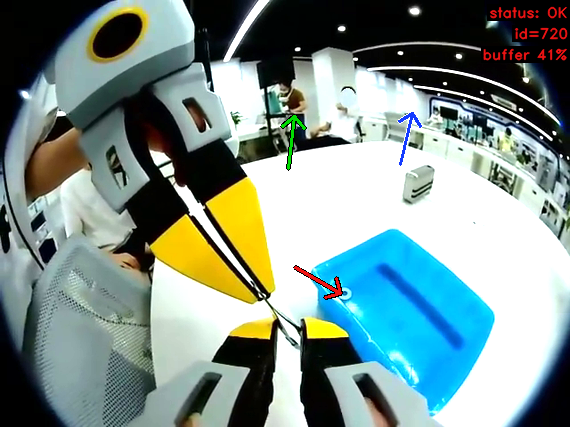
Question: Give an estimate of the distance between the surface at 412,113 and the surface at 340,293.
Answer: 6.386 meters

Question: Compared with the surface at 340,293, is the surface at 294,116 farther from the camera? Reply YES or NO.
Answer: YES

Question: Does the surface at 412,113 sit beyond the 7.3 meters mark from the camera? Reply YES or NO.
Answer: NO

